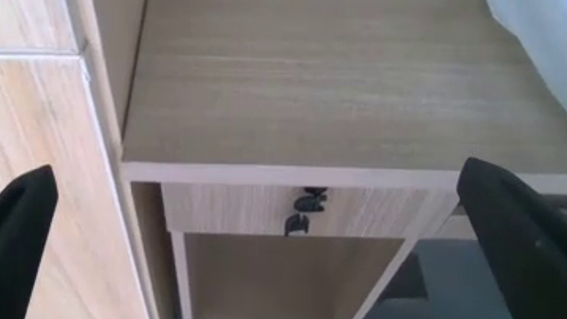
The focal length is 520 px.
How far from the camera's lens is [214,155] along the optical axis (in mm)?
434

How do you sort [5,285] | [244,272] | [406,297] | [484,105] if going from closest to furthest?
[5,285] < [484,105] < [244,272] < [406,297]

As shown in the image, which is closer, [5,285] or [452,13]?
[5,285]

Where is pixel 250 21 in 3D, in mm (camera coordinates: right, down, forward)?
(-36, -140, 547)

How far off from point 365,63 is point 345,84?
37 millimetres

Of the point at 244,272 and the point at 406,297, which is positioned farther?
the point at 406,297

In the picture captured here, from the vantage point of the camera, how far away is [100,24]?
350 millimetres

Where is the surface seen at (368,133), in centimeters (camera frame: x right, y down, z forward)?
(7.2, -2.1, 47.3)

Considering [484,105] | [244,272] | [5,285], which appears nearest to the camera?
[5,285]

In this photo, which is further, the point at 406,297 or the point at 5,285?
the point at 406,297

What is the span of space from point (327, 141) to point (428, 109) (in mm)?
105

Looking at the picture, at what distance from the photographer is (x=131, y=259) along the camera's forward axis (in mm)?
569

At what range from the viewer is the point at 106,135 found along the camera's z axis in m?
0.404

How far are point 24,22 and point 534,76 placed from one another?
0.465 m

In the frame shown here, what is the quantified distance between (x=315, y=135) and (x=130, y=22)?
0.193 meters

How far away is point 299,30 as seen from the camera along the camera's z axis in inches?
21.55

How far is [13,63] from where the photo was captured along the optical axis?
0.334 m

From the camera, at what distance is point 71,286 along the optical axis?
620 mm

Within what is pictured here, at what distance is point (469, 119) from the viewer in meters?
0.501

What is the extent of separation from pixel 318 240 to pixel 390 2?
0.571 metres

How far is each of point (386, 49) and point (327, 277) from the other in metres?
0.581

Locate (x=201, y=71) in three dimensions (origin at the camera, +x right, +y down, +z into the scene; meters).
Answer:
(-0.079, -0.082, 0.492)

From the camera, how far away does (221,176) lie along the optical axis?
0.435 m
